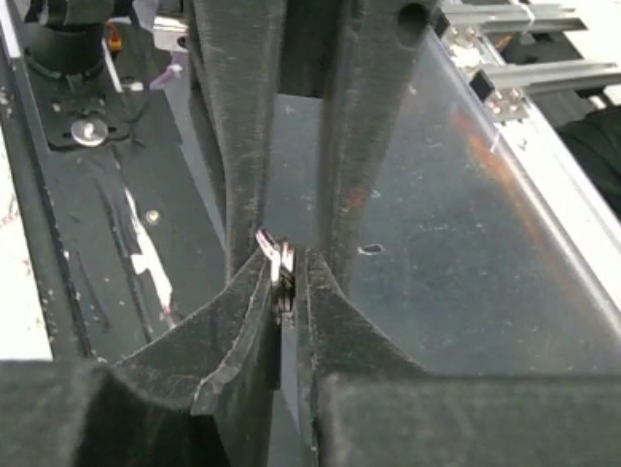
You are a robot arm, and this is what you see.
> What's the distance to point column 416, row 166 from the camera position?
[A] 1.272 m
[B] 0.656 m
[B] 0.656 m
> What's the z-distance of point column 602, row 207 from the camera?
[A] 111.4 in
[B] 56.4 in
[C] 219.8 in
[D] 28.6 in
[D] 28.6 in
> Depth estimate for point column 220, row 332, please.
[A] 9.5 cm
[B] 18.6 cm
[A] 9.5 cm
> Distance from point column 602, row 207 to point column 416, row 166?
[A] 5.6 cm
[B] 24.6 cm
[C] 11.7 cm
[B] 24.6 cm
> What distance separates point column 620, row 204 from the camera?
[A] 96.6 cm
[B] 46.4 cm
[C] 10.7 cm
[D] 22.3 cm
[A] 96.6 cm
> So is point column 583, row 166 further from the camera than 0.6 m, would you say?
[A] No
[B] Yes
[B] Yes
